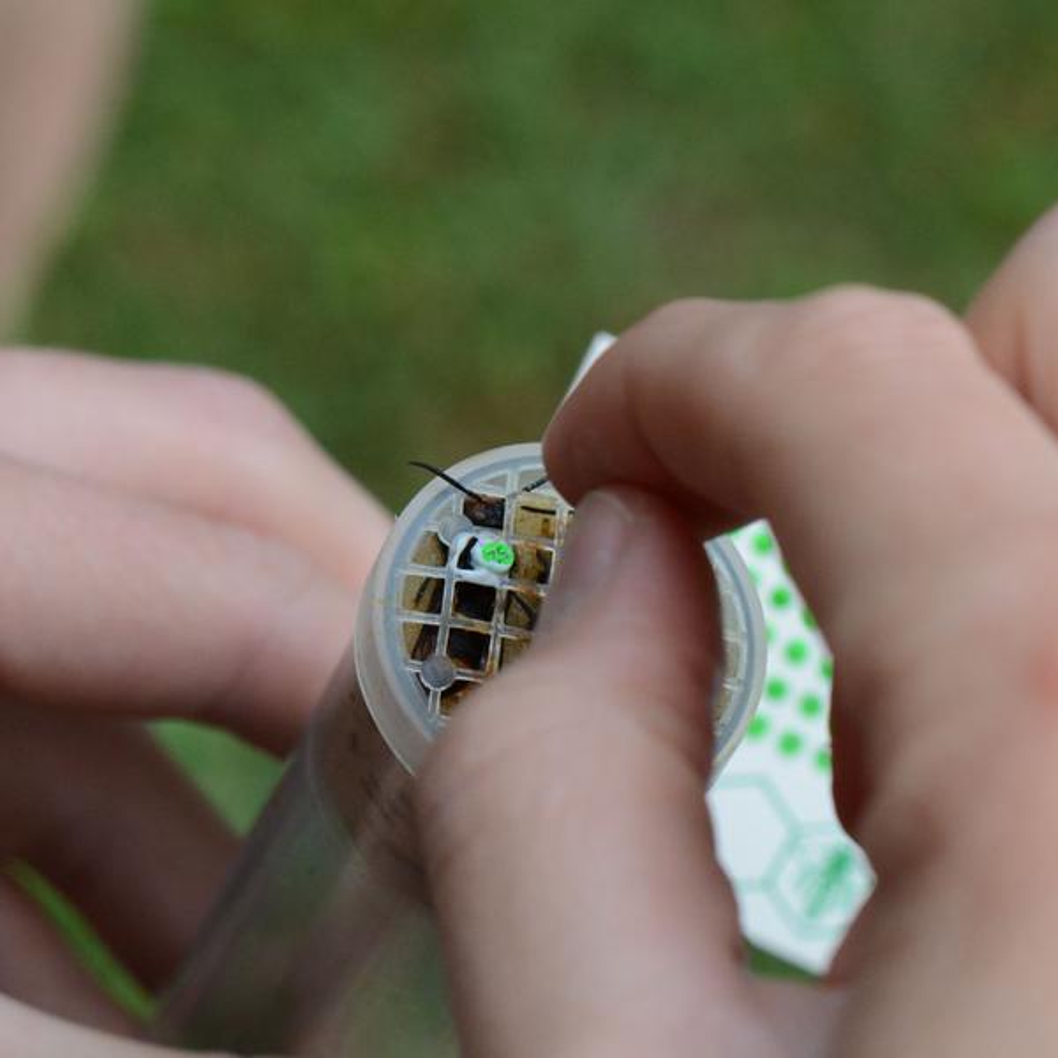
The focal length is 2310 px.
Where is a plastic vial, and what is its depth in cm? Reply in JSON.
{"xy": [362, 757], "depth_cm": 18.9}
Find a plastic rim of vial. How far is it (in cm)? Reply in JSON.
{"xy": [436, 517], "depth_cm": 18.0}
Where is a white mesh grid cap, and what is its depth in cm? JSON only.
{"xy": [498, 600], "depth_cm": 17.7}
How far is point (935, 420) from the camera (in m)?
0.146
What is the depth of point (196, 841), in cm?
25.3
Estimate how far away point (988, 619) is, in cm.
14.0
